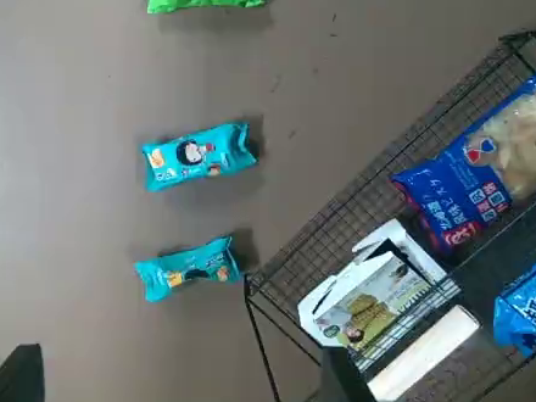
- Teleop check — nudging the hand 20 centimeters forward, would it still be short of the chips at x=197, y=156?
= yes
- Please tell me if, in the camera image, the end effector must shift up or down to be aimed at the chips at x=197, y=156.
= up
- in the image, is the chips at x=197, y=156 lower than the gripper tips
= no
